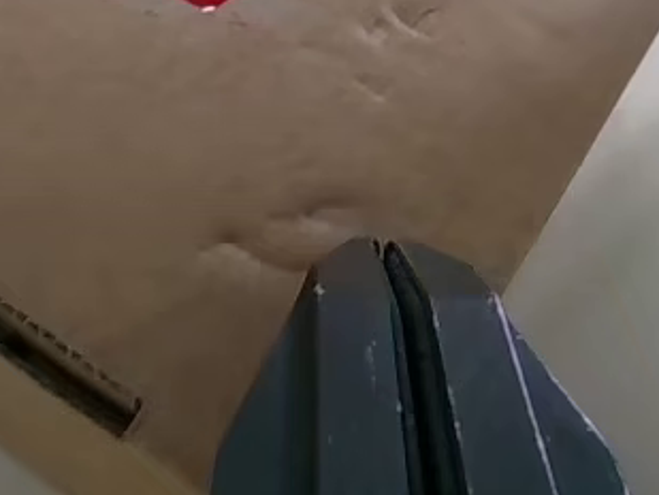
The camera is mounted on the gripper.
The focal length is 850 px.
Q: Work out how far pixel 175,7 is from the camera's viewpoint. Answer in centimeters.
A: ~12.3 cm
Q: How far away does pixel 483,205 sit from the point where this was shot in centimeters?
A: ~11.1 cm
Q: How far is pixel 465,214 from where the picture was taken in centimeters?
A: ~11.0 cm
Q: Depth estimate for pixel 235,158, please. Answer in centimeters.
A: ~10.8 cm
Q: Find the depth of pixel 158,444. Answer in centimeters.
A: ~8.7 cm
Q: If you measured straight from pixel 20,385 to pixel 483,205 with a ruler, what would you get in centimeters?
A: ~6.2 cm
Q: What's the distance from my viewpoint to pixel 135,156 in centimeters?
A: ~10.6 cm
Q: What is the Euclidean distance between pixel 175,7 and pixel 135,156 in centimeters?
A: ~2.9 cm
